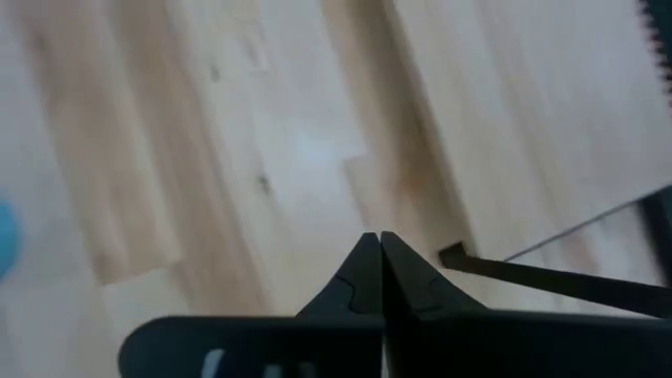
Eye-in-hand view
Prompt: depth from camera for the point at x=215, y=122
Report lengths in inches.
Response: 8.3

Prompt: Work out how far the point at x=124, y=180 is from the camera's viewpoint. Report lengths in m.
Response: 0.194

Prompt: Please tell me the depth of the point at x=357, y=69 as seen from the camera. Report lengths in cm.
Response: 23.9

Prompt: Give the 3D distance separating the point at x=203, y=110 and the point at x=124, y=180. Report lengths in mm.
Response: 60

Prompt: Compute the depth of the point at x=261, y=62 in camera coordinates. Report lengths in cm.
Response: 22.2

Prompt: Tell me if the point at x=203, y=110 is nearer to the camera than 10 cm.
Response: No

